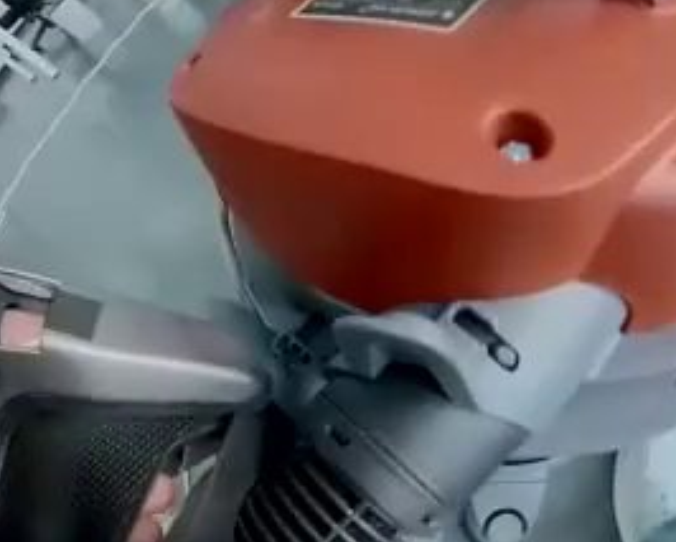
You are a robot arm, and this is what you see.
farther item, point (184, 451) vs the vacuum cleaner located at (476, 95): Point (184, 451).
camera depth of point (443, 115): 3.6 inches.
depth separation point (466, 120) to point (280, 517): 1.0 inches.
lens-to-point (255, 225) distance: 5.8 inches.
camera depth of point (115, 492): 3.9 inches.
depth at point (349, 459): 4.1 inches.
